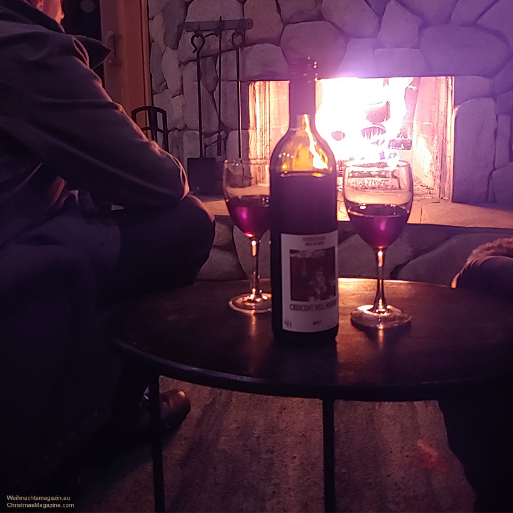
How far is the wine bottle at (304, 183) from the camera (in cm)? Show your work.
Edge pixels: (300, 61), (305, 343)
Actual size ≈ 34.3 cm
Size in pixels = √((305 - 300)² + (343 - 61)²) = 282 px
Focal length ≈ 600 px
Depth = focal length · actual size / size in pixels = 600 · 34.3 / 282 = 73.0 cm
